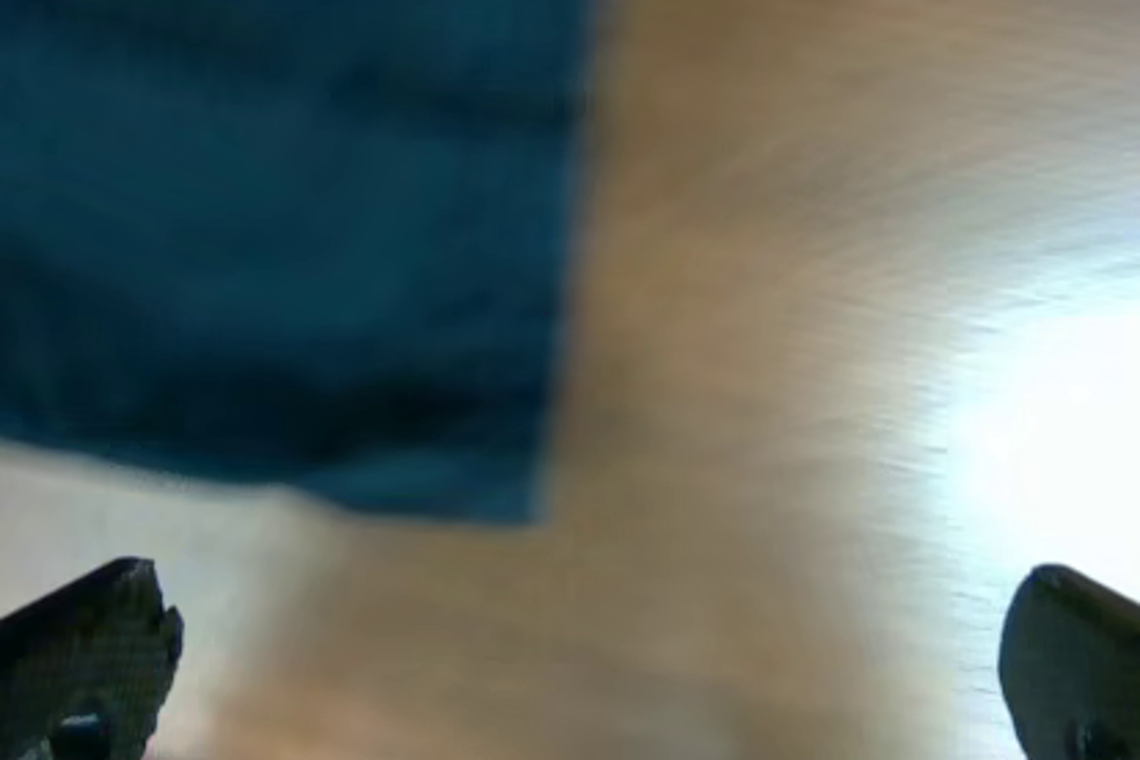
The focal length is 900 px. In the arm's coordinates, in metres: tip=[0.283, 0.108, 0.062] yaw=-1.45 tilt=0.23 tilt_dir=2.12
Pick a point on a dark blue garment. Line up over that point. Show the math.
Dark blue garment: pixel (150, 31)
Where the gripper would land: (677, 278)
Offset right in the picture ≈ -0.094 m
Offset up in the picture ≈ 0.038 m
Picture right, in the arm's axes = (cos(yaw), sin(yaw)) = (cos(-1.45), sin(-1.45)) = (0.121, -0.993)
Picture up, in the arm's axes = (-sin(yaw), cos(yaw)) = (0.993, 0.121)
Move = offset right * picture right + offset up * picture up = -0.094 * (0.121, -0.993) + 0.038 * (0.993, 0.121) = (0.026, 0.098) m
New position = tip + move = (0.283, 0.108) + (0.026, 0.098) = (0.309, 0.206) m
Distance to move = sqrt(0.026^2 + 0.098^2) = 0.101 m
Lined up already (within 0.02 m)? 0.101 >= 0.02, so no
